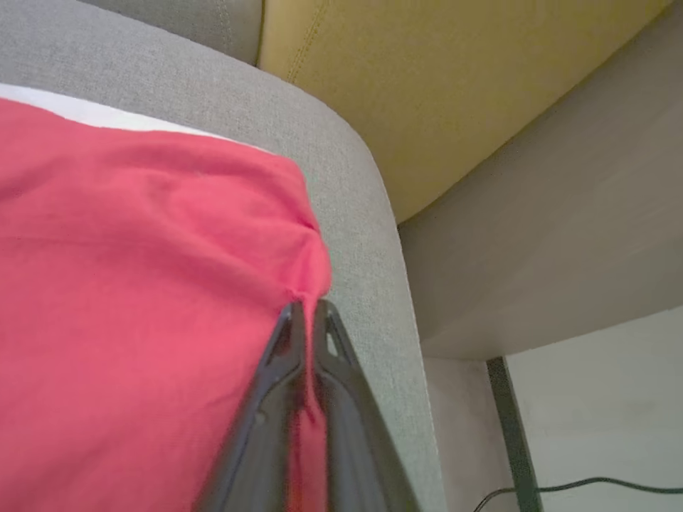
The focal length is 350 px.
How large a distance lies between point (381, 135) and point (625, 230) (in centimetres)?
25.4

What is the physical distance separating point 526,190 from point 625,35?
0.169 meters

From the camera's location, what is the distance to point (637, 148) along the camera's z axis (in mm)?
363

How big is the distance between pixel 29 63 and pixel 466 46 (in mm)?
326

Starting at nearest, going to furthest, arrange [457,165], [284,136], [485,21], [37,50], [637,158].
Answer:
[37,50]
[284,136]
[485,21]
[637,158]
[457,165]

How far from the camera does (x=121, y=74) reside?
0.670ft

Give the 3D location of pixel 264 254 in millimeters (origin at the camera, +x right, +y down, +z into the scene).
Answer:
(-35, -1, 155)

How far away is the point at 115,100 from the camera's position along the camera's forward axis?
193 millimetres

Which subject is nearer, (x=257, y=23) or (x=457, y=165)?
(x=257, y=23)

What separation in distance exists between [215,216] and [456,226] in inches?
17.62

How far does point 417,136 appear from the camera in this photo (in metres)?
0.406

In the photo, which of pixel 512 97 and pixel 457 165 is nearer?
pixel 512 97

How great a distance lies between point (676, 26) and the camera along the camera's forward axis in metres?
0.348

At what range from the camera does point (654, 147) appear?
13.83 inches

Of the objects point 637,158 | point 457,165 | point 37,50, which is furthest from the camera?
point 457,165

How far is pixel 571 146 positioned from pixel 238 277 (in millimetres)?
428

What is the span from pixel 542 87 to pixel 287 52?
256mm

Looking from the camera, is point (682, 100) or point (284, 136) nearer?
point (284, 136)

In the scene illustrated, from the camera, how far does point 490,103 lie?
0.383 meters

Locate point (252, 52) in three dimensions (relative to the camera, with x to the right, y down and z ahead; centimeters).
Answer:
(-9.9, -22.6, 40.0)

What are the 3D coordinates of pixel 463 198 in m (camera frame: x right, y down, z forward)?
(0.176, -0.083, 0.539)

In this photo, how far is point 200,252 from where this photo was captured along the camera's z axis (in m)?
0.137

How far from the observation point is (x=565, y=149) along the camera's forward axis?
1.393 feet
